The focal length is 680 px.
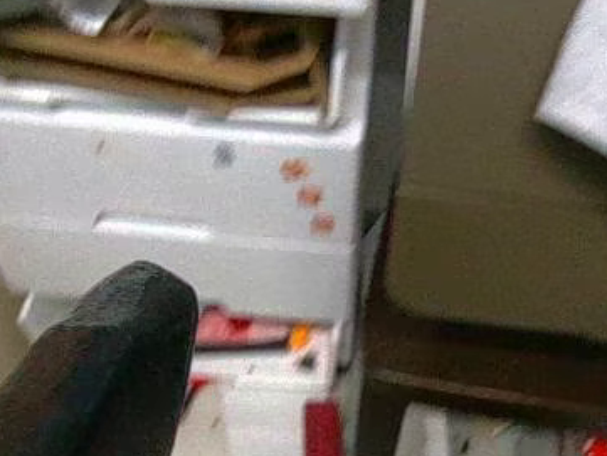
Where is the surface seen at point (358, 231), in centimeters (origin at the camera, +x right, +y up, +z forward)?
(5.5, -0.4, 66.7)

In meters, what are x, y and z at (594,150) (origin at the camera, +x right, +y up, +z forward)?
(0.124, 0.033, 0.284)

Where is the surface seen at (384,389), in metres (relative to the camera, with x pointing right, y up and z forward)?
(0.058, -0.115, 0.478)

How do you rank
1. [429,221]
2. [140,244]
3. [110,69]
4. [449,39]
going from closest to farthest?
1. [449,39]
2. [429,221]
3. [110,69]
4. [140,244]

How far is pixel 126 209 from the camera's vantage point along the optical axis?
0.67 m

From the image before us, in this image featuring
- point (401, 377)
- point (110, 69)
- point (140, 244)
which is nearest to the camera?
point (401, 377)

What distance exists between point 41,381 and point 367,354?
41.6 centimetres

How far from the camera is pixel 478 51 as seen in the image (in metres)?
0.28

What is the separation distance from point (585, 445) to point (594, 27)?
0.67 metres

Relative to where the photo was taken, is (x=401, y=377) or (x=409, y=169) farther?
(x=401, y=377)

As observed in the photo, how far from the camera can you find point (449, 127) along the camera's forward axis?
0.981 ft

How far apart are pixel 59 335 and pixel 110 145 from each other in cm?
55.0

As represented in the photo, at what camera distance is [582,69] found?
0.863 feet

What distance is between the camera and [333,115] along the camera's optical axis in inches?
21.55

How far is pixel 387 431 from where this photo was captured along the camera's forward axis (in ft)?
1.81

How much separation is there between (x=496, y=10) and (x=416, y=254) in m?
0.12

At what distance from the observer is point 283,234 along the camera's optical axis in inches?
26.55

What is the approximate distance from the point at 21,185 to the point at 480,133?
0.50m

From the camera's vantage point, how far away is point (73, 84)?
0.56 metres

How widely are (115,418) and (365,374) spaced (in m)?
0.41

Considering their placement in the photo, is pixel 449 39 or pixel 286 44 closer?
pixel 449 39

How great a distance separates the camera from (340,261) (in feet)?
2.30

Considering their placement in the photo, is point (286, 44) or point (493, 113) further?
point (286, 44)
